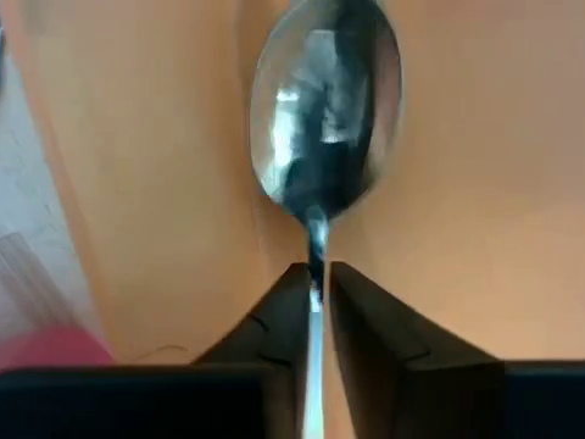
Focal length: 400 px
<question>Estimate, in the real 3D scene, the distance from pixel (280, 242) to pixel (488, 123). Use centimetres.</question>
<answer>6.5 cm</answer>
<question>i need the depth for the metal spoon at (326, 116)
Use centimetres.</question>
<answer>9.4 cm</answer>
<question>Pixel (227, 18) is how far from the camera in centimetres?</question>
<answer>9.8 cm</answer>
